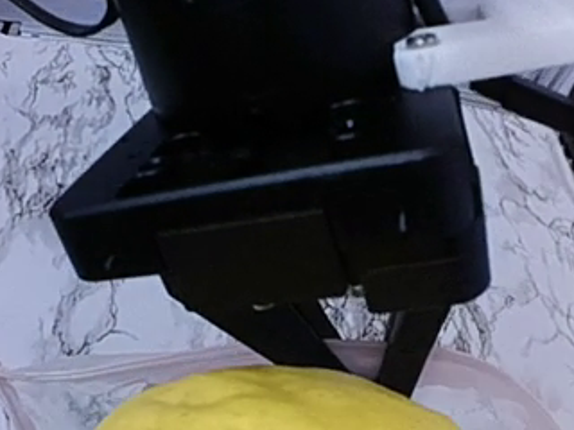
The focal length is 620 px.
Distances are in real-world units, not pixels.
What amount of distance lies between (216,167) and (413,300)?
0.04 meters

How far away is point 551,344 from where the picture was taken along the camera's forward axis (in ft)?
1.69

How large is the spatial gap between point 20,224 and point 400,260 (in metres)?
0.41

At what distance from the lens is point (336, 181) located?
86mm

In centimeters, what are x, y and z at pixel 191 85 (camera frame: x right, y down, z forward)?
(-1.7, -2.3, 10.6)

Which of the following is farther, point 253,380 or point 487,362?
point 487,362

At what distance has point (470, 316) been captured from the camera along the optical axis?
507 mm

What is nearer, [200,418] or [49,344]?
[200,418]

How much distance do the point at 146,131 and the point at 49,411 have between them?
305mm

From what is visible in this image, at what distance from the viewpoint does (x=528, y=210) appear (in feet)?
1.99

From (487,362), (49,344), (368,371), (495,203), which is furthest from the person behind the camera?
(495,203)

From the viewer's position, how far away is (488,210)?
589mm

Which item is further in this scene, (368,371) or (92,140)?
(92,140)

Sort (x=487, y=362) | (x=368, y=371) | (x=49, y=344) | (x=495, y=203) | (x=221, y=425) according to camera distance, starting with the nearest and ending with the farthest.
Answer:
(x=221, y=425)
(x=368, y=371)
(x=49, y=344)
(x=487, y=362)
(x=495, y=203)

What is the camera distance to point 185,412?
8.5 centimetres

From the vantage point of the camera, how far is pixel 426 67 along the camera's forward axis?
0.10m

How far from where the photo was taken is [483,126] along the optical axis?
2.194 feet

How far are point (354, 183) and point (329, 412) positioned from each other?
33 millimetres

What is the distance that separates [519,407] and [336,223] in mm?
448

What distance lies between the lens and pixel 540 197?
2.058 ft

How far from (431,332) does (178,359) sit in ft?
0.98

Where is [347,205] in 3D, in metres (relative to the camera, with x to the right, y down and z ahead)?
(0.009, -0.001, 0.088)

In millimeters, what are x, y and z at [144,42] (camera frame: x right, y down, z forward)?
(-26, -32, 108)
